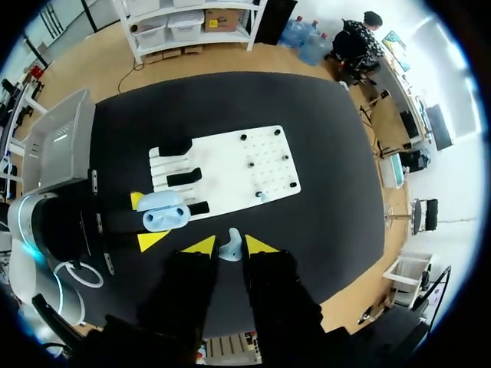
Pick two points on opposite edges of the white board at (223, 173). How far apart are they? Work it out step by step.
Actual span: about 15.8 cm
Edge pixels: (214, 135), (233, 211)
Span in the image = sqrt((233 - 214)^2 + (211 - 135)^2) = 78 px
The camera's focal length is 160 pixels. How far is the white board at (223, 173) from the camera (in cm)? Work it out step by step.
Depth = focal length * actual span / span in the image = 160 * 15.8 / 78 = 32.4 cm
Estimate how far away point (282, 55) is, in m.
1.364
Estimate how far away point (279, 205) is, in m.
0.331
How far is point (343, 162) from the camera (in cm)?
37.8
